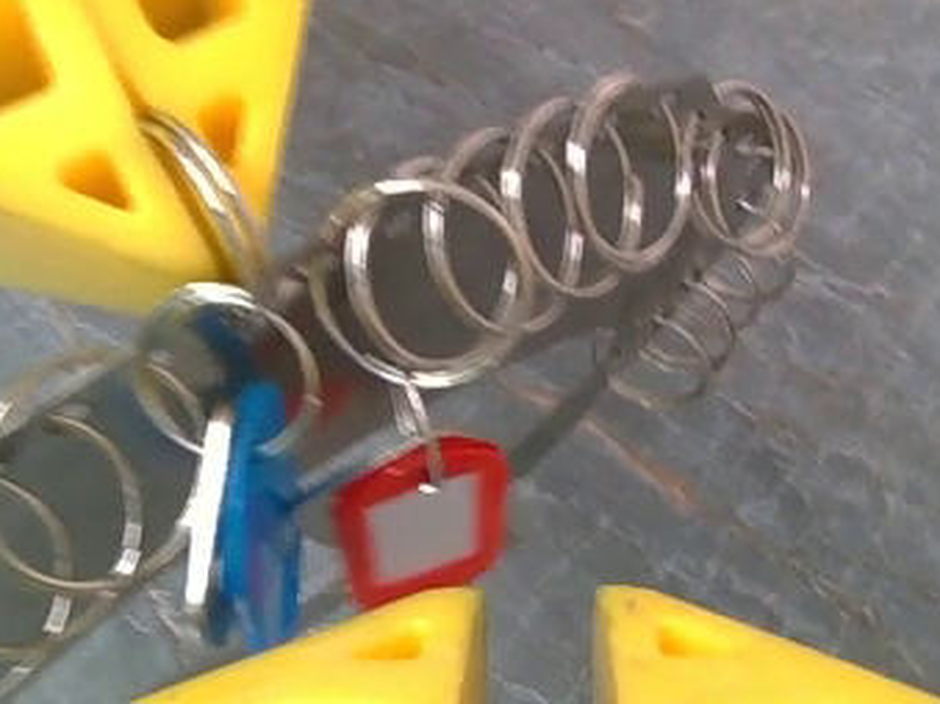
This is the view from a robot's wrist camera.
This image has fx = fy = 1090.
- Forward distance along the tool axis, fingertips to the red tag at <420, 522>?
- Still 1.4 inches.
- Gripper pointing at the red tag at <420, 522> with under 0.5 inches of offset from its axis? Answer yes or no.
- no
